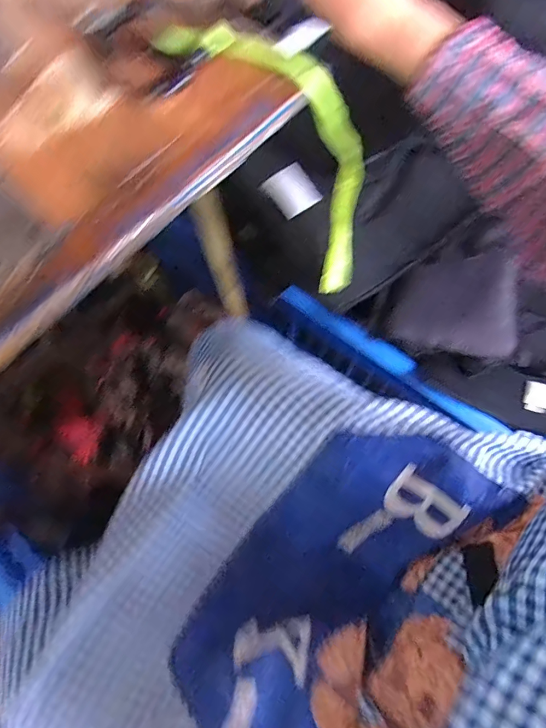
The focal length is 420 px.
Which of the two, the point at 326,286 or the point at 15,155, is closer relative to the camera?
the point at 15,155

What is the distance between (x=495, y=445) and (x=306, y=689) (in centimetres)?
25.9

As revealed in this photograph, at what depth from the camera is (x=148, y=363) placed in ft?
3.463

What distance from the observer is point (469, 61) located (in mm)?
297

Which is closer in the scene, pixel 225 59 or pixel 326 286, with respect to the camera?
pixel 225 59

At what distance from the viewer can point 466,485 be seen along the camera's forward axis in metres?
0.369

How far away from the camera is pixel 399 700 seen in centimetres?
31.8

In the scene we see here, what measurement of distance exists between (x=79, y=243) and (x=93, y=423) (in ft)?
2.511

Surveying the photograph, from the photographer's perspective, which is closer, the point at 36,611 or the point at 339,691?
the point at 339,691

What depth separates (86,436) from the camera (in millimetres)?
963

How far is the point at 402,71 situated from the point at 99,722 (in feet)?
1.772

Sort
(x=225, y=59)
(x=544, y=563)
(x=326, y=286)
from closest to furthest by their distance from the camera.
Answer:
(x=544, y=563), (x=225, y=59), (x=326, y=286)

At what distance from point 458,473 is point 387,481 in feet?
0.204

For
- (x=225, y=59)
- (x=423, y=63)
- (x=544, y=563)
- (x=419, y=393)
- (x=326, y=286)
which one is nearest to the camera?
(x=544, y=563)

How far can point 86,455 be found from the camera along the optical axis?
95.2 centimetres

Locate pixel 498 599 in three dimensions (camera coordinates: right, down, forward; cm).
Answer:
(12.9, 13.5, 24.3)

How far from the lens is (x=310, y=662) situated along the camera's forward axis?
1.125 feet

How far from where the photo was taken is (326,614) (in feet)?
1.262

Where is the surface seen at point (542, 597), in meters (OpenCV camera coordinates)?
(0.143, 0.124, 0.225)

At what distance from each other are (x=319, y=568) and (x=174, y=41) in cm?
48.4

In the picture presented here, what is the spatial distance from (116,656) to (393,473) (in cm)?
27.0

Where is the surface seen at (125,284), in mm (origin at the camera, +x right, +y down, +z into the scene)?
(-351, -188, 1008)

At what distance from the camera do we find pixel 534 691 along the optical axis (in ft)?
0.619
